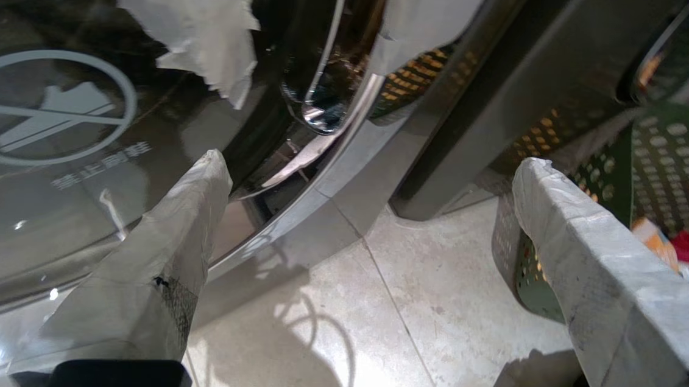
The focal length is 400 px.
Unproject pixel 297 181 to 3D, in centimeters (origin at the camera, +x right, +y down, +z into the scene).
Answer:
(-4.0, -1.0, 33.0)

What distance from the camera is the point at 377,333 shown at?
658 mm

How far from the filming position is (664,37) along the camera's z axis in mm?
345

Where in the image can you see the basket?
(671, 159)

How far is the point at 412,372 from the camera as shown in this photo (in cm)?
64.2

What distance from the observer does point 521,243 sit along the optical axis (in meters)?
0.664

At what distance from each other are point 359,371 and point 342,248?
19.8cm

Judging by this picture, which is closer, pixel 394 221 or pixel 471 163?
pixel 471 163

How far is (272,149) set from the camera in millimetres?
308

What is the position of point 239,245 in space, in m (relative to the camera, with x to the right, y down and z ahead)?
(-0.097, 0.048, 0.361)

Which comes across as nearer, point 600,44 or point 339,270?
point 600,44

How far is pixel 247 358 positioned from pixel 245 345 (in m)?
0.020

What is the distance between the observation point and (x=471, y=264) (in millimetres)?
723

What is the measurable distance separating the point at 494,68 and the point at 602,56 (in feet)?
0.327

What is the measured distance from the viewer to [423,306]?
68.4cm

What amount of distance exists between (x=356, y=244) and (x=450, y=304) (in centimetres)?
19.2

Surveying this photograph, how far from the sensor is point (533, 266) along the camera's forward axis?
60.7cm
